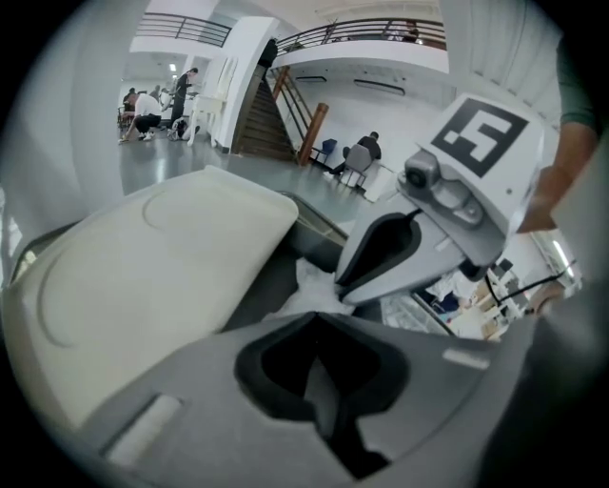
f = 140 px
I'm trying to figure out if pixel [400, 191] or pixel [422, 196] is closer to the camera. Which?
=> pixel [422, 196]
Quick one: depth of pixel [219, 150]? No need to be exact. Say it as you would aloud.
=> five feet
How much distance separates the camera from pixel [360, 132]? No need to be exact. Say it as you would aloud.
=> nine feet
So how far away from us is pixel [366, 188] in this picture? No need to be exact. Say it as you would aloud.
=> ten feet
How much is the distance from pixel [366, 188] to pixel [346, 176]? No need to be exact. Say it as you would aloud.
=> two feet
